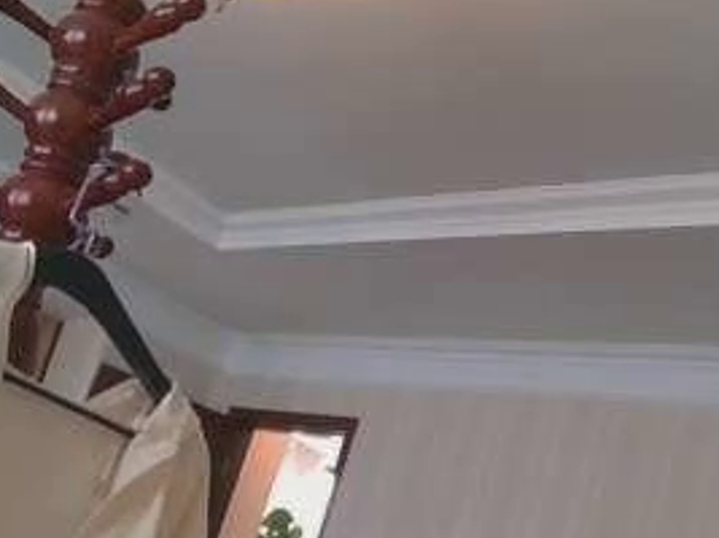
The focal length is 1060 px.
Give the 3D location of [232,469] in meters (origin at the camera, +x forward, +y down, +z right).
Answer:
(5.662, 1.077, -0.670)

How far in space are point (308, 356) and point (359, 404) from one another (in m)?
0.524

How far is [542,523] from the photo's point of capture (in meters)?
4.191

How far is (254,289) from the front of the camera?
5.053 meters

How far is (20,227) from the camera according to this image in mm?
1108

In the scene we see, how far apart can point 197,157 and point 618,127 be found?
174.7 centimetres

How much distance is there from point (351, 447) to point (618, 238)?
217.4 cm

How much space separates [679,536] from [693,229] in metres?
1.285

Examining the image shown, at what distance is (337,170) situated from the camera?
3.910 meters

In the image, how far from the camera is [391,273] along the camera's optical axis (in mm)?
4287

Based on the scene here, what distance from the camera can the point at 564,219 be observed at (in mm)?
3450

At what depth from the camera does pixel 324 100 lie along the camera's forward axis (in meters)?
3.479

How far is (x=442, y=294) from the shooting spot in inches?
171.18

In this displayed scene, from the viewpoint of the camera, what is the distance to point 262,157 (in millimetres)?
4015

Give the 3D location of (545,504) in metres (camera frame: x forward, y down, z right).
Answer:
(4.225, 0.969, 0.764)

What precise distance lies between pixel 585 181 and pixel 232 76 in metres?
1.170

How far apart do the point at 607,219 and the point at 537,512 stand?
1471mm

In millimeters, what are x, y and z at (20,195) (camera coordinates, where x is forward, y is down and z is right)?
(1117, -69, -334)
